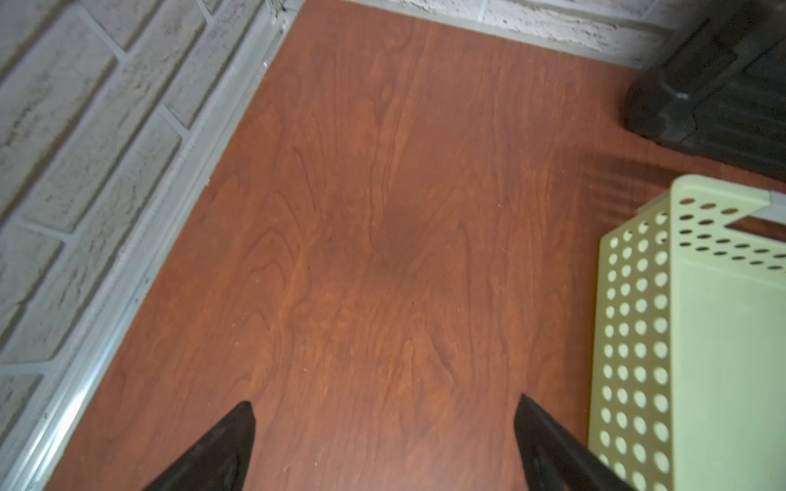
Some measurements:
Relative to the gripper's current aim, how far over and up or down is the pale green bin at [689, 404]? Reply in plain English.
Along its own axes, the gripper should go toward the pale green bin by 9.8 inches to the right and 4.8 inches down.
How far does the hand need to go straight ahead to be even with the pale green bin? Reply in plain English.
Along where the gripper points, the separation between its tips and the pale green bin is 3.3 inches.
